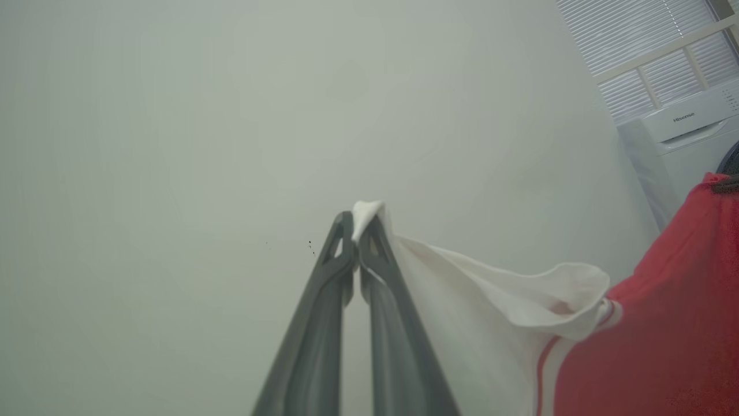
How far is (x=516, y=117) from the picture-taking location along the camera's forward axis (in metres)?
0.759

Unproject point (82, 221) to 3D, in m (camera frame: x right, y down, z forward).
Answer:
(-0.549, 0.042, 0.520)

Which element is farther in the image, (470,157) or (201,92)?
(470,157)

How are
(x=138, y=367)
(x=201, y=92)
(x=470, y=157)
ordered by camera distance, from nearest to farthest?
(x=138, y=367)
(x=201, y=92)
(x=470, y=157)

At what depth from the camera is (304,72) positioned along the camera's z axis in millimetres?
662

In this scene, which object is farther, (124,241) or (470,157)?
(470,157)

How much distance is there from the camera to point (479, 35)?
76.5 centimetres

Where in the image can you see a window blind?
[627, 37]

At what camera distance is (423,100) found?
0.712 m

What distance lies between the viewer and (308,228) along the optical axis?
62.2cm

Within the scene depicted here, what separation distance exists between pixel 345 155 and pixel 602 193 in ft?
2.791

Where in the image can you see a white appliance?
[682,133]

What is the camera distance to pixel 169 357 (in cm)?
49.8

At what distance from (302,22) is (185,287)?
2.128 feet

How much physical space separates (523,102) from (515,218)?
12.67 inches

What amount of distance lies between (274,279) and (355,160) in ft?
1.027

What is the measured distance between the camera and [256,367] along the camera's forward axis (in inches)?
21.08

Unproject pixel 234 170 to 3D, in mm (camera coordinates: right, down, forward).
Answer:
(-281, -62, 595)

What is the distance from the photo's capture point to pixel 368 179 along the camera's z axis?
0.667m
